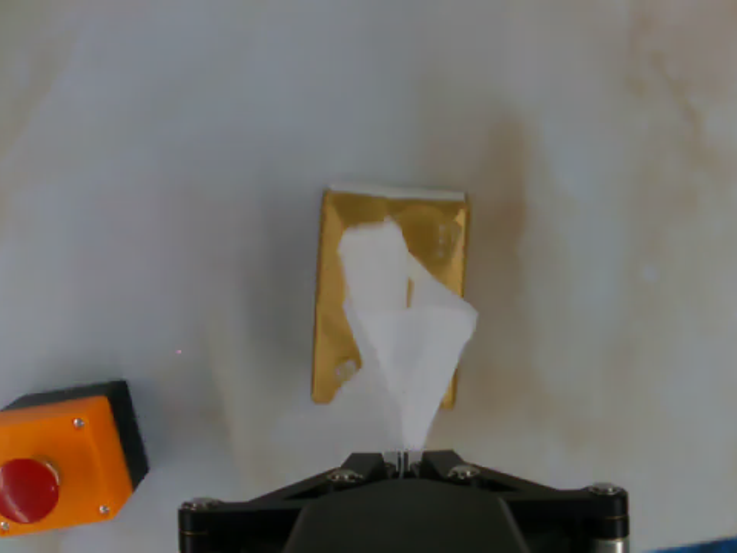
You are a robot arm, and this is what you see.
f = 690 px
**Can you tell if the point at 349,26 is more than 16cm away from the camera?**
yes

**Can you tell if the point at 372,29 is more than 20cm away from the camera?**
yes

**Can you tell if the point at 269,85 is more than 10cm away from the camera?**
yes

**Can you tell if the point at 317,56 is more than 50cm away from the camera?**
no

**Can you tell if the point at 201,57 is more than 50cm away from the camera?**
no

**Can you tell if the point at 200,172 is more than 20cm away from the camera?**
yes

